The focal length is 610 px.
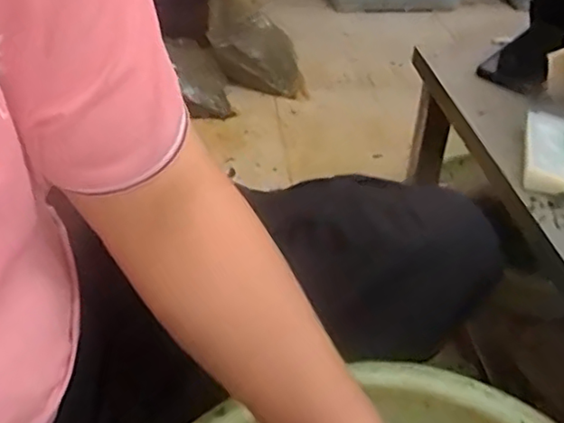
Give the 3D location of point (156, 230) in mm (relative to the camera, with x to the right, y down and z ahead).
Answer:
(-75, 11, 366)

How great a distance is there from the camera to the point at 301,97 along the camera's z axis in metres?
1.628

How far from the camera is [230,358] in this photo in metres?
0.362

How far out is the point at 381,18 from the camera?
2211mm

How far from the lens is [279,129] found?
5.066ft

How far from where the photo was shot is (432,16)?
2226 millimetres

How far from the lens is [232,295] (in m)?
0.365

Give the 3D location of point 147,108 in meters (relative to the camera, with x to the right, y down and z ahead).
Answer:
(-0.072, -0.056, 0.319)

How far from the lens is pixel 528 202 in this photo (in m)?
0.561

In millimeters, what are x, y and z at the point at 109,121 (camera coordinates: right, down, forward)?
(-89, -47, 308)

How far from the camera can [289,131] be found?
5.072 ft

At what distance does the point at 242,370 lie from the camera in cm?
36.0

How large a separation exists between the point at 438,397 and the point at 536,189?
0.214 m

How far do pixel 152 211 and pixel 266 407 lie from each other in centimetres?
13.1
